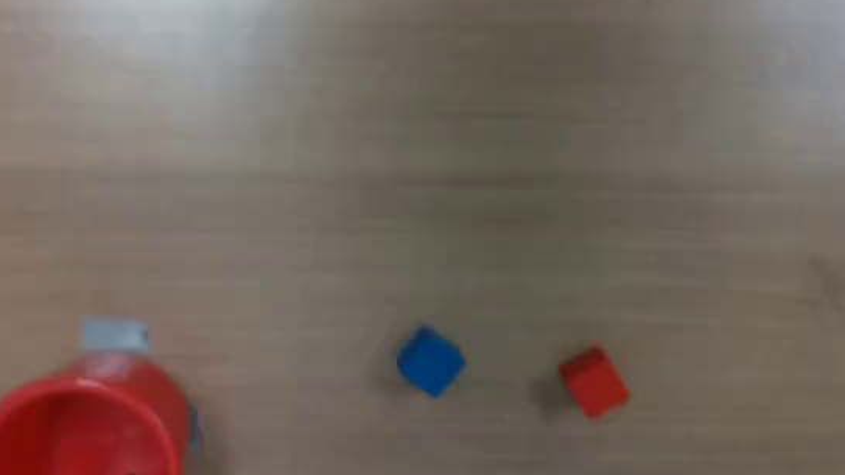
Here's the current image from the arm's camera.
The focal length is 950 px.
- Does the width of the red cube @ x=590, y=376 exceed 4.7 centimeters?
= No
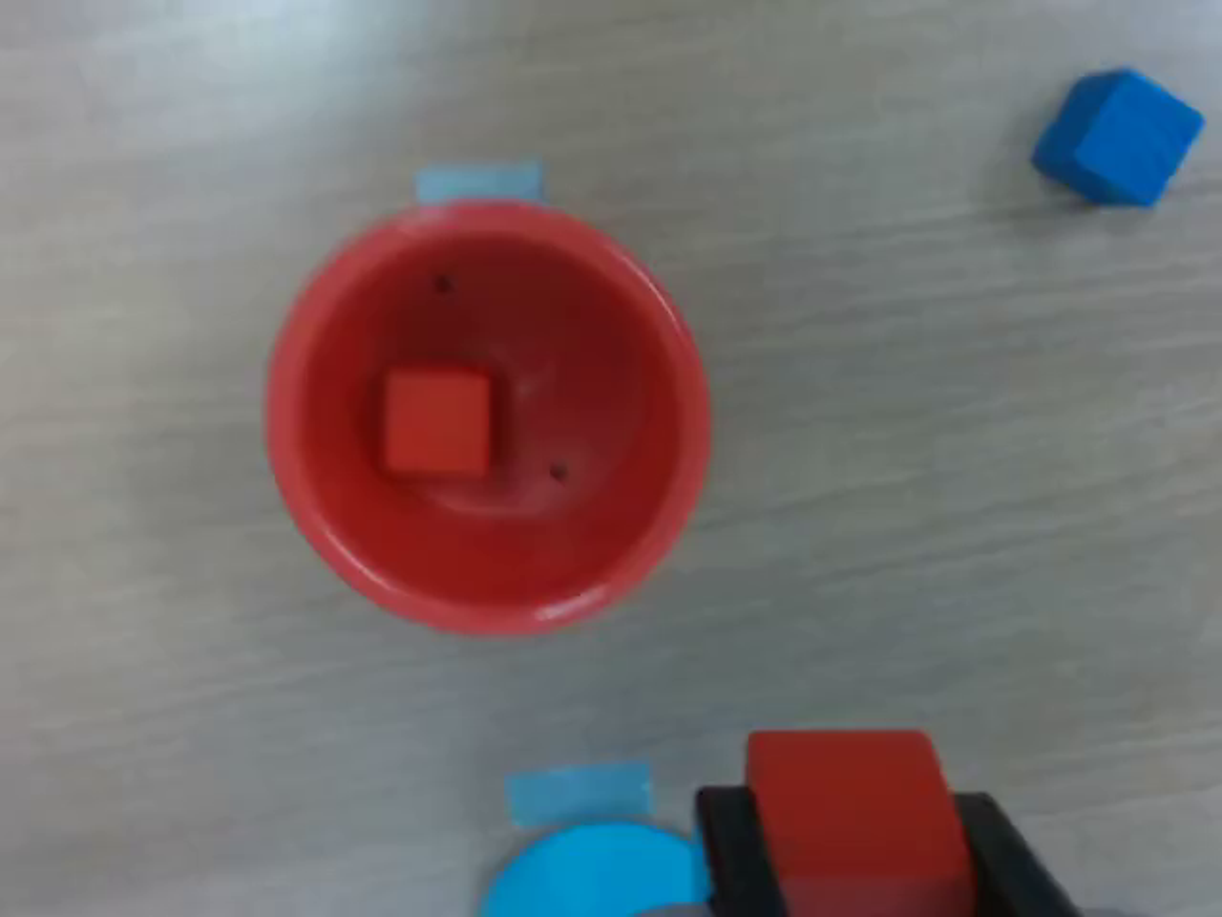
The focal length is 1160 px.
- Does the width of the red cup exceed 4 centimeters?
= Yes
